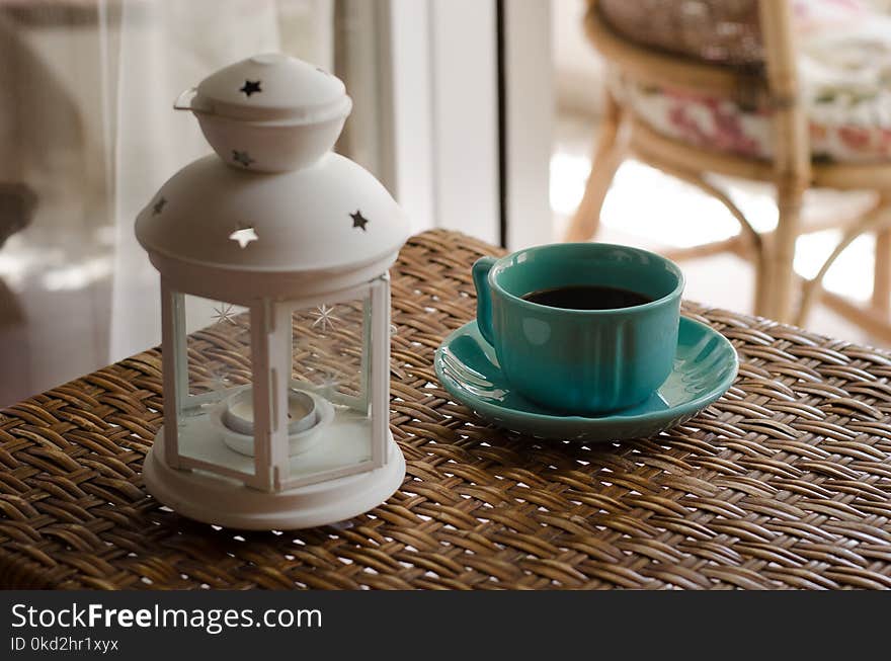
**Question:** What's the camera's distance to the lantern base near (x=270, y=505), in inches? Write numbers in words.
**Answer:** thirty-two inches

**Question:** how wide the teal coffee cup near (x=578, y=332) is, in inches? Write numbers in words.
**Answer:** four inches

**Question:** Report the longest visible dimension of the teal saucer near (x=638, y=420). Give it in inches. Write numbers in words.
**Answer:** five inches

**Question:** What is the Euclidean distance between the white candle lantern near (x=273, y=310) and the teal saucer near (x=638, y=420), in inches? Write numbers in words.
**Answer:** seven inches

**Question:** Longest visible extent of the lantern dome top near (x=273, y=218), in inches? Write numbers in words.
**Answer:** four inches

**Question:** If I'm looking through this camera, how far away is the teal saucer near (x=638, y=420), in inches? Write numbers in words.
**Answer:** thirty-four inches

